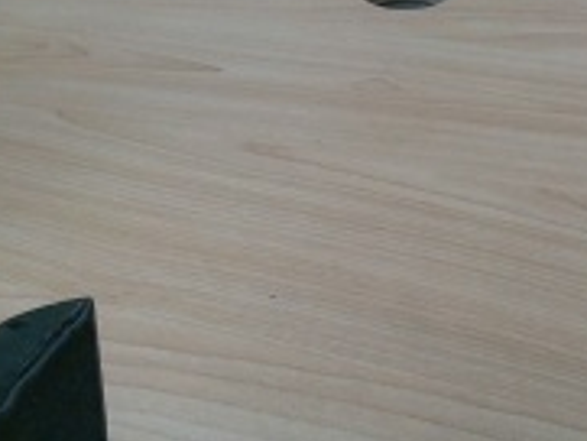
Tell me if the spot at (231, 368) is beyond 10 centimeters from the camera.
yes
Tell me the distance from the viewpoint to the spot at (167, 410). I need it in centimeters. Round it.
19
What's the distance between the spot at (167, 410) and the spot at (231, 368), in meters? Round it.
0.02
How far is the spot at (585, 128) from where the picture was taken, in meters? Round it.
0.28
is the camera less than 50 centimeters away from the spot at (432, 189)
yes
